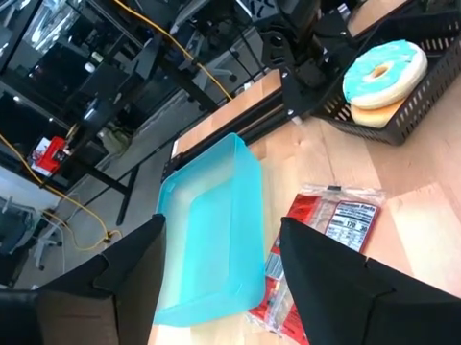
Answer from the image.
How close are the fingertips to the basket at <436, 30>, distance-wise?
400 mm

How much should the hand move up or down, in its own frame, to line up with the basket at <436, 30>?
92 mm up

